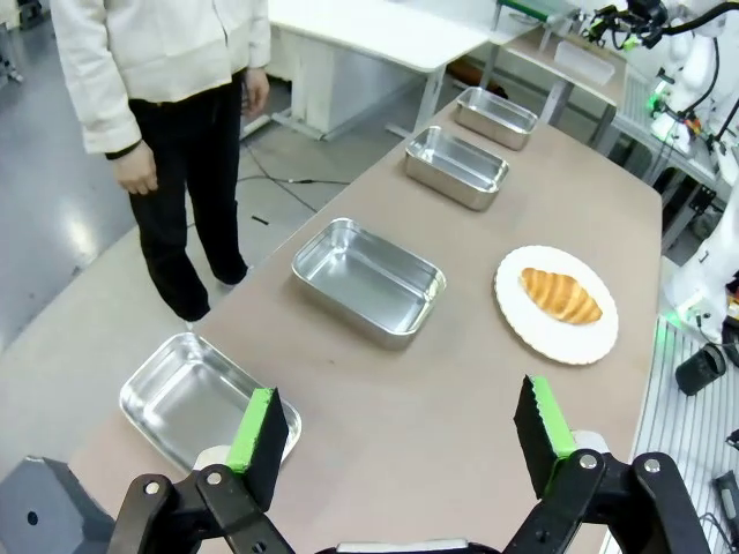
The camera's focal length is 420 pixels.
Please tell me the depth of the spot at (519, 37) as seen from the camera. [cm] 166.0 cm
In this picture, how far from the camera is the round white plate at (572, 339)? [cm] 57.7 cm
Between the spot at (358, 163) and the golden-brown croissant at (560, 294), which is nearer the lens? the golden-brown croissant at (560, 294)
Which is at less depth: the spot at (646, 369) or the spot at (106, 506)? the spot at (106, 506)
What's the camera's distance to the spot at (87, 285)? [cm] 150.0 cm
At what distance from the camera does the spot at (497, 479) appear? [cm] 44.8 cm
